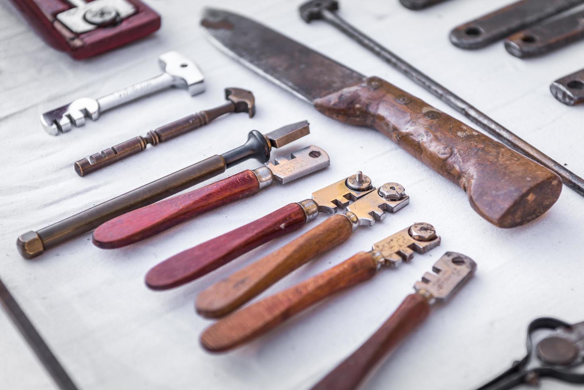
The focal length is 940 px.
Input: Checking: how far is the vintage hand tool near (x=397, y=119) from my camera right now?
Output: 537mm.
